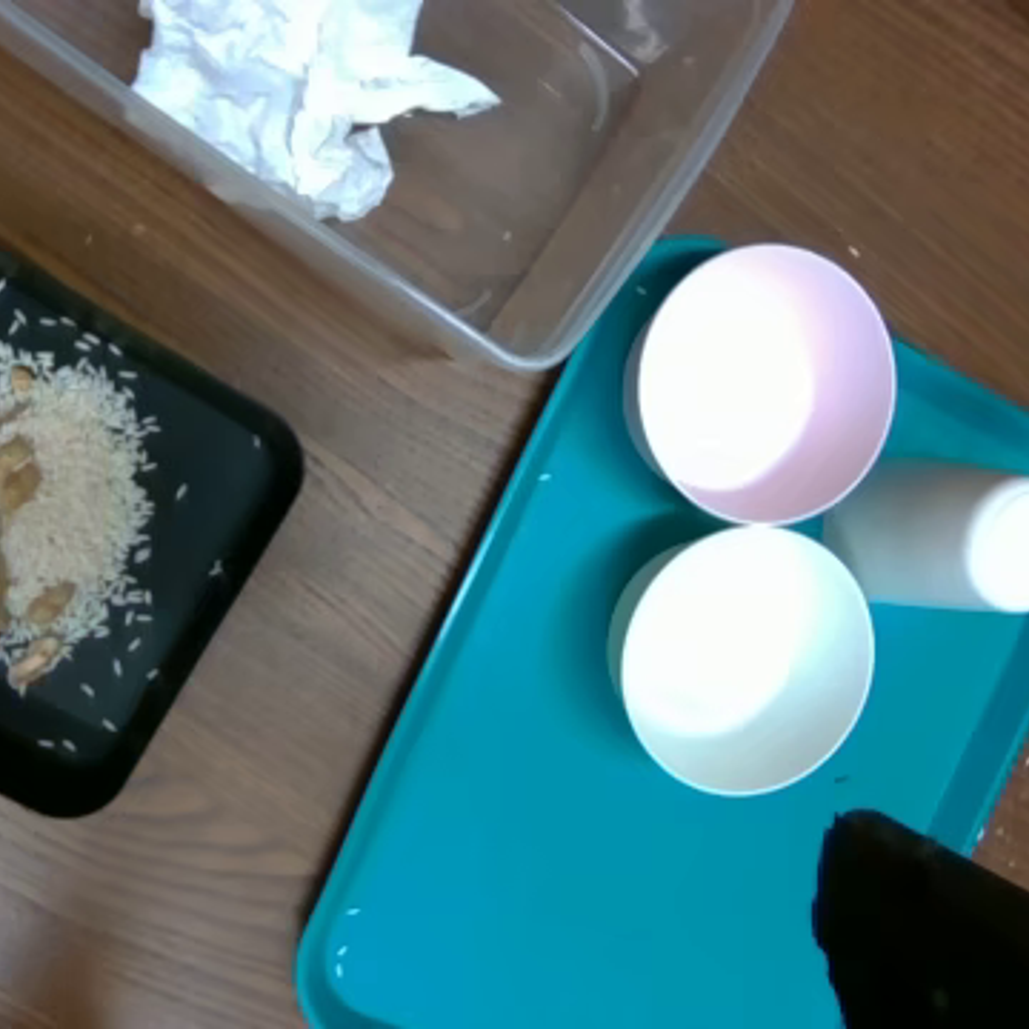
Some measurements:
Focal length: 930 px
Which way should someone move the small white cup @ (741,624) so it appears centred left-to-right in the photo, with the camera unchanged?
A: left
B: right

A

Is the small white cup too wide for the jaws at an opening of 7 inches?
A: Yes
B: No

B

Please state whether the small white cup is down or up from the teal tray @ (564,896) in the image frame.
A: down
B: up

B

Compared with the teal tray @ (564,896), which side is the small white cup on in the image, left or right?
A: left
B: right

B

